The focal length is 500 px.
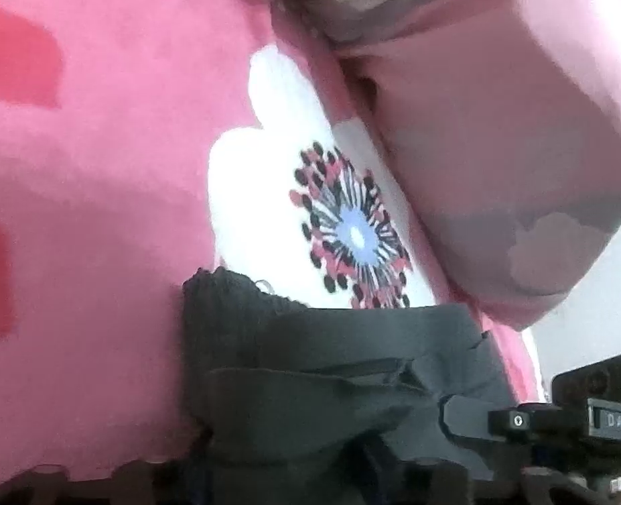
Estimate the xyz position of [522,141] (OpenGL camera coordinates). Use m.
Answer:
(0.156, 0.085, -0.342)

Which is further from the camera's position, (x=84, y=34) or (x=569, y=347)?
(x=569, y=347)

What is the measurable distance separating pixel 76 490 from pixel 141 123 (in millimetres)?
149

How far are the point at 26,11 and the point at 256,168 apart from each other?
5.28 inches

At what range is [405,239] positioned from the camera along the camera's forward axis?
15.06 inches

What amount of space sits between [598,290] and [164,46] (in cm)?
159.7

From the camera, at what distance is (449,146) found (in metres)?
0.372

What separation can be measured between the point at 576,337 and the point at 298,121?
1.448m

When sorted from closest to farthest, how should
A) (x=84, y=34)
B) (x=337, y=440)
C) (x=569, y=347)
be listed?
1. (x=337, y=440)
2. (x=84, y=34)
3. (x=569, y=347)

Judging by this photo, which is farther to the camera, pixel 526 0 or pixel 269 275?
pixel 526 0

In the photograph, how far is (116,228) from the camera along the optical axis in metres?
0.157

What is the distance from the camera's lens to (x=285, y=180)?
267 millimetres

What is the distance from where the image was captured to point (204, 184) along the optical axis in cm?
20.7

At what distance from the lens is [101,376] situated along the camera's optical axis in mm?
128

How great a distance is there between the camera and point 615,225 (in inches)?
12.46

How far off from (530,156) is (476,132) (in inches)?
1.75

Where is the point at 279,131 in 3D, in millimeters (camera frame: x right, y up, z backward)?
(-18, 70, -283)

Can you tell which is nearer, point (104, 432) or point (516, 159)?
point (104, 432)

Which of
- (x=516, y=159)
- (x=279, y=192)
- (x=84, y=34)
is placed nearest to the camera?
(x=84, y=34)

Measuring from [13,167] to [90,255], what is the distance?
0.038 m

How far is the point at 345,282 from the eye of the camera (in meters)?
0.276

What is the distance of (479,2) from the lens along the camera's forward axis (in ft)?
0.984

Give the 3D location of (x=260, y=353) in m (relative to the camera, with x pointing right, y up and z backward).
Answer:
(-0.015, -0.030, -0.147)
